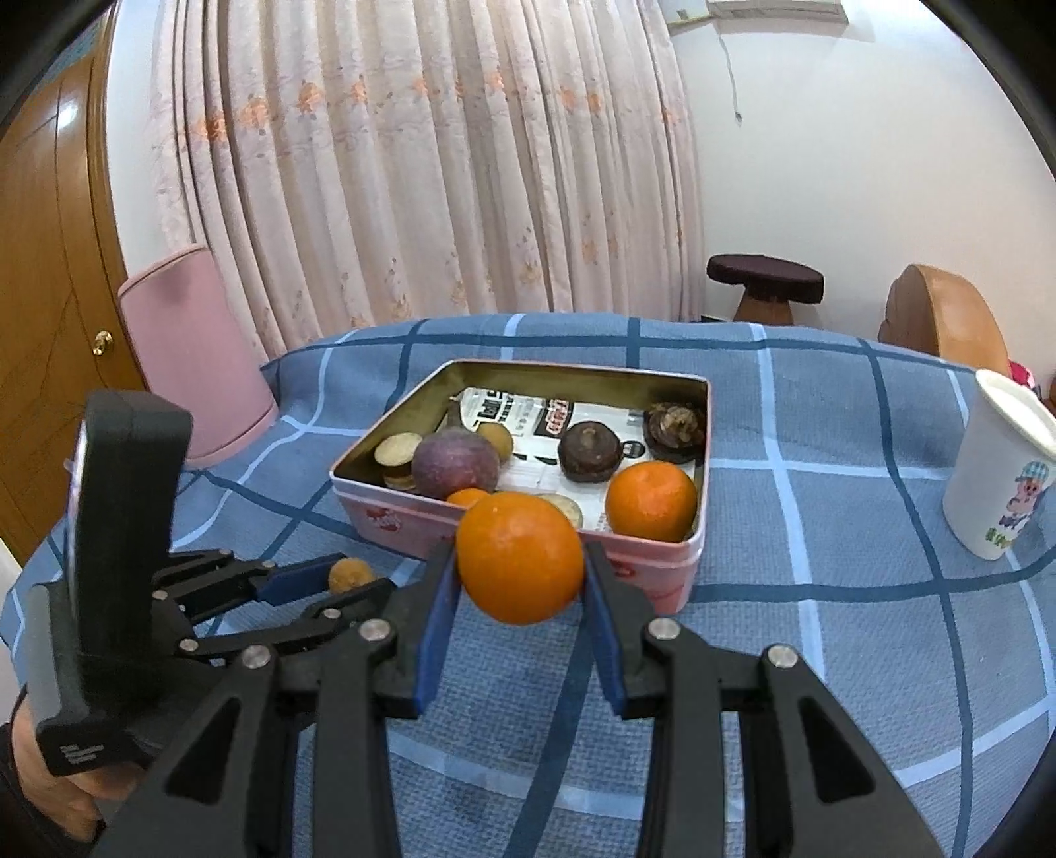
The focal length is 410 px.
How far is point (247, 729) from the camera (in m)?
0.043
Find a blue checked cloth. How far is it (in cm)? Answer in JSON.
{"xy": [830, 549], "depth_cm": 16.8}
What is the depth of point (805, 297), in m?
1.425
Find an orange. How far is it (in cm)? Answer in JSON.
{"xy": [519, 552], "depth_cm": 10.0}
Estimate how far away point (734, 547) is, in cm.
18.8
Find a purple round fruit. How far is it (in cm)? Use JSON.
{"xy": [453, 460], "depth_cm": 21.7}
